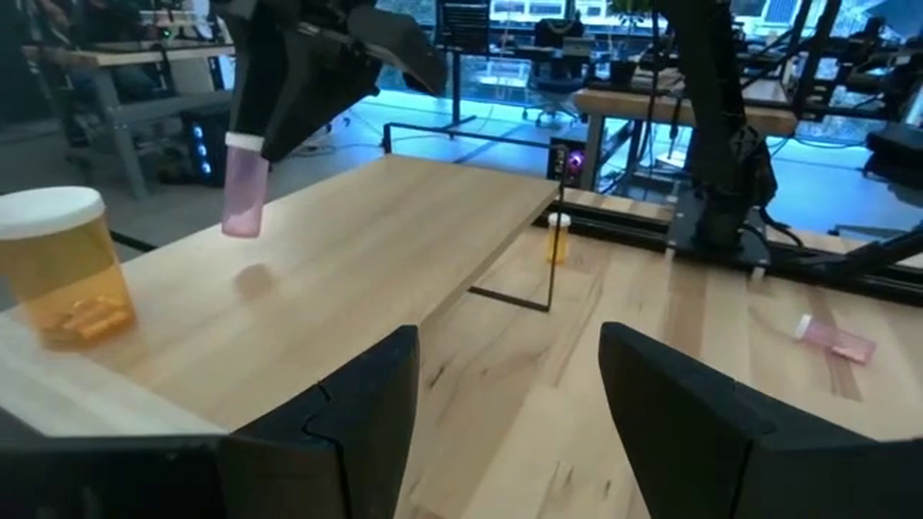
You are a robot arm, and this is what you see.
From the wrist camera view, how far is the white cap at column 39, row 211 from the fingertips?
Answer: Around 8.3 in.
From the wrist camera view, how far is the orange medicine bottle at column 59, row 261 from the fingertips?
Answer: Around 8.2 in.
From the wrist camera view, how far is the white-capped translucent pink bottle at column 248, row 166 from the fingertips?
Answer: Around 9.2 in.
